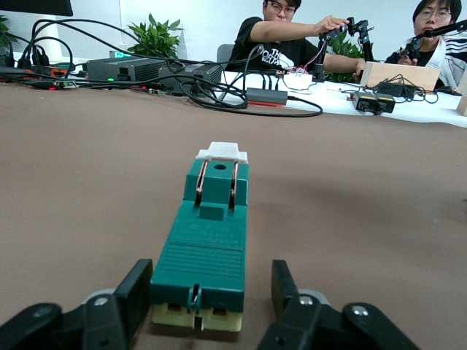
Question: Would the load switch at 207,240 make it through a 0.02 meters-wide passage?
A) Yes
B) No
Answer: B

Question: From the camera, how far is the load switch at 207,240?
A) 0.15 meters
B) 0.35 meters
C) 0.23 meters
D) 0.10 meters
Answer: A

